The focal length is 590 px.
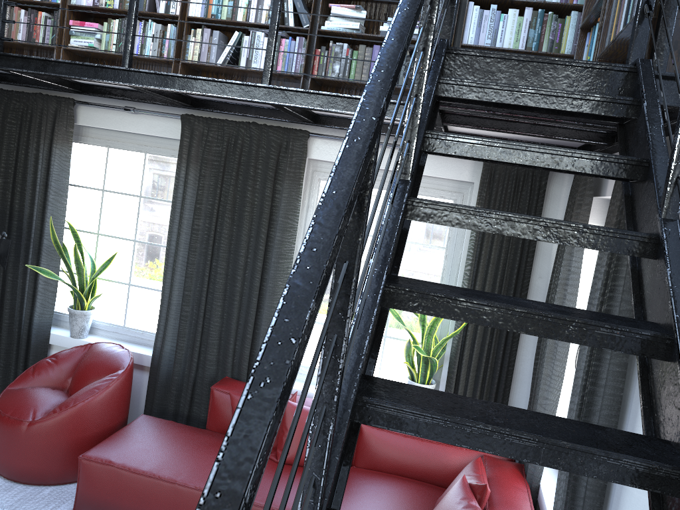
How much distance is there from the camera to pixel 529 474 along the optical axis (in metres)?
3.27

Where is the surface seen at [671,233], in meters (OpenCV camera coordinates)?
(0.67, 0.00, 1.20)

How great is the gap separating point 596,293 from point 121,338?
3.55 metres

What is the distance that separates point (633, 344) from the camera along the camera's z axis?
1105 mm

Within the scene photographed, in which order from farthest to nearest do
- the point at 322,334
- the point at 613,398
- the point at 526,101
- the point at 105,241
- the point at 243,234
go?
1. the point at 105,241
2. the point at 243,234
3. the point at 613,398
4. the point at 526,101
5. the point at 322,334

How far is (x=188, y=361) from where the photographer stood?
424 centimetres

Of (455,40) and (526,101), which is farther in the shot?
(455,40)

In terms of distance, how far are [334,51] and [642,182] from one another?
261cm

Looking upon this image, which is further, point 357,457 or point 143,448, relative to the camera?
point 357,457

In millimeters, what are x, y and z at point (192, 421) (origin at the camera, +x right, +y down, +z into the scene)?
(-1062, 1372, 4249)

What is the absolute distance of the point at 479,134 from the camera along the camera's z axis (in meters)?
3.73

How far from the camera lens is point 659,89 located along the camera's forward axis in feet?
5.58

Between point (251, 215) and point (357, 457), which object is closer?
point (357, 457)

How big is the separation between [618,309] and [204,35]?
3.02 m

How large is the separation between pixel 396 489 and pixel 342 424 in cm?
269

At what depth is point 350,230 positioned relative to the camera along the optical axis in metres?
0.80

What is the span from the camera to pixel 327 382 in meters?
0.82

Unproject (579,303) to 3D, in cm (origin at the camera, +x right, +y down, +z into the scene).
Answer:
(139, 42, 341)

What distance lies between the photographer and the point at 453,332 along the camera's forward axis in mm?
3911

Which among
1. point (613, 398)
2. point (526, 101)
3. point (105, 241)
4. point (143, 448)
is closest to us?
point (526, 101)

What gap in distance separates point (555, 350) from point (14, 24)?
13.7 ft

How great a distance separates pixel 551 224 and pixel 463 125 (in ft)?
5.58

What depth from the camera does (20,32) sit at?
4170 mm
